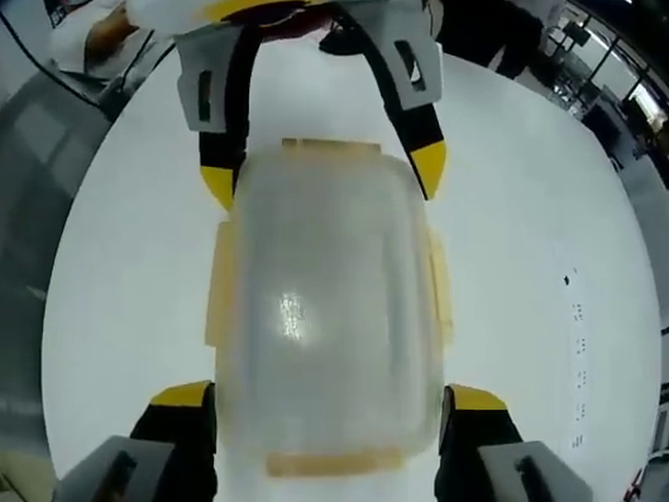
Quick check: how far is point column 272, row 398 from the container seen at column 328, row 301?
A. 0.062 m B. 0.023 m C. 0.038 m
A
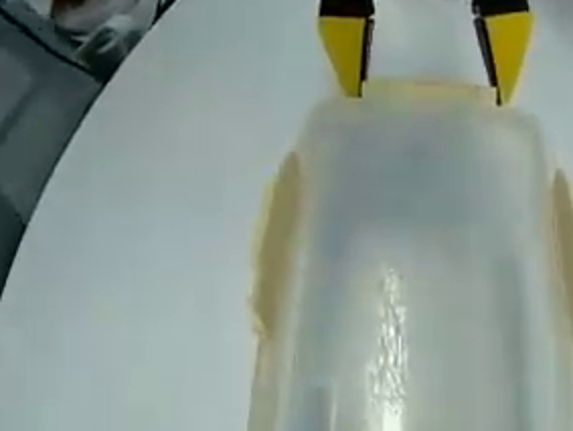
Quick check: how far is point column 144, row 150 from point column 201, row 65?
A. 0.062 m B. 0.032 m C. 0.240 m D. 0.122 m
D
